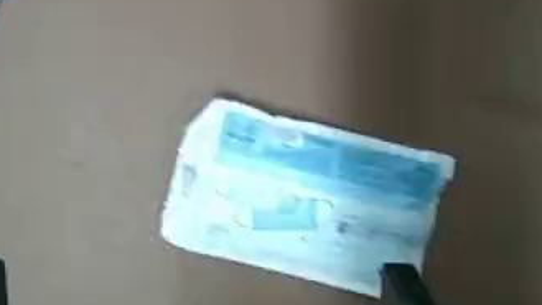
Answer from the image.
The true width of the packet at pixel (303, 195) is 14 cm.
The packet at pixel (303, 195) appears at a camera distance of 58 cm.
Based on the photo, the length of the packet at pixel (303, 195) is estimated at 24 cm.
